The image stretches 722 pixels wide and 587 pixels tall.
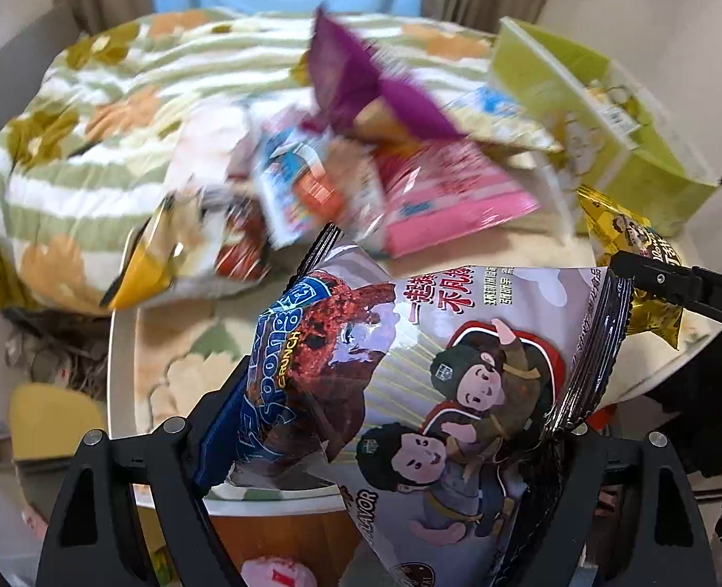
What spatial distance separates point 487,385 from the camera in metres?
0.068

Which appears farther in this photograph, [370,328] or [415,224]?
[415,224]

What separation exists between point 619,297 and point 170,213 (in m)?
0.221

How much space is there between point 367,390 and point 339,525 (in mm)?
907

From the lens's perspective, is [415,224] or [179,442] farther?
[415,224]

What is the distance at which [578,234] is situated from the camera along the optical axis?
0.279 meters

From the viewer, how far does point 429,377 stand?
7.0 centimetres

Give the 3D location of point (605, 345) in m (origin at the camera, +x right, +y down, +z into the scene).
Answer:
(0.067, 0.015, 0.068)

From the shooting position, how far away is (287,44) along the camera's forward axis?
2.272 ft

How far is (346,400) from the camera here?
7.1 cm

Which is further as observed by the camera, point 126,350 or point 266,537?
point 266,537

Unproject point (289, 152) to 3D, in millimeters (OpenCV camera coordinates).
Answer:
(-44, -85, 177)

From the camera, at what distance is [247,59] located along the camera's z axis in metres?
0.659

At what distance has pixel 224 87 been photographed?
24.17 inches

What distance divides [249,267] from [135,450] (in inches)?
4.50

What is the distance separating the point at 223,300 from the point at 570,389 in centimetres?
21.7

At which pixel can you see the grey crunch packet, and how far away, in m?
(429, 375), 0.070 m

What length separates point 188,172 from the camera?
26.5cm
